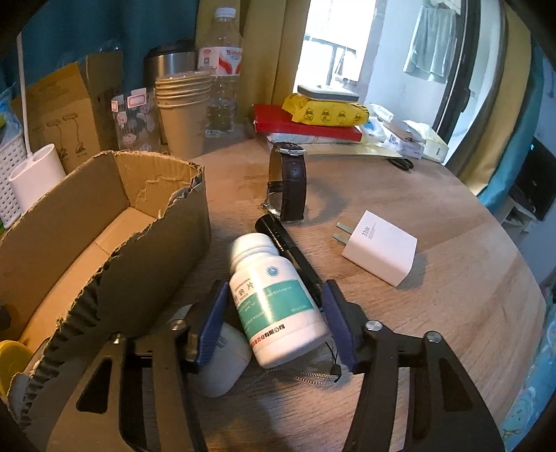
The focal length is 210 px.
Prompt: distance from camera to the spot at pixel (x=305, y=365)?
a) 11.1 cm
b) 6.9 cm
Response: a) 11.1 cm

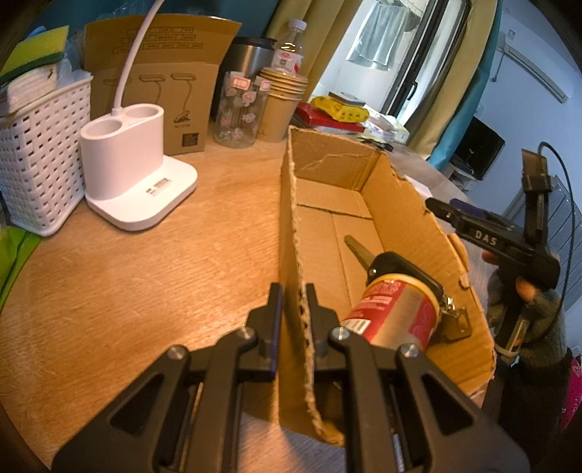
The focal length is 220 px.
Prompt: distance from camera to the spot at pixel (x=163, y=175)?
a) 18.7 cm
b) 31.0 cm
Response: a) 18.7 cm

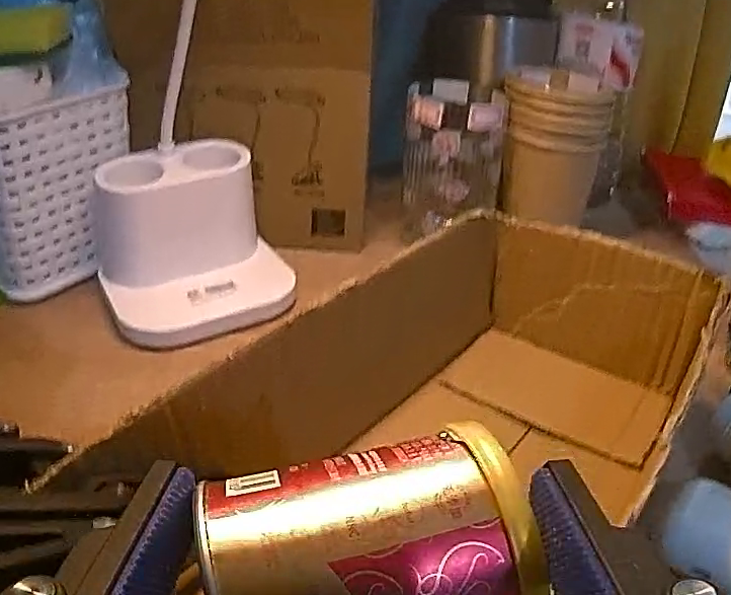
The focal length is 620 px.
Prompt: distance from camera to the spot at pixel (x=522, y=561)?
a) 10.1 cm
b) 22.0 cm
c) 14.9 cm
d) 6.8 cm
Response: a) 10.1 cm

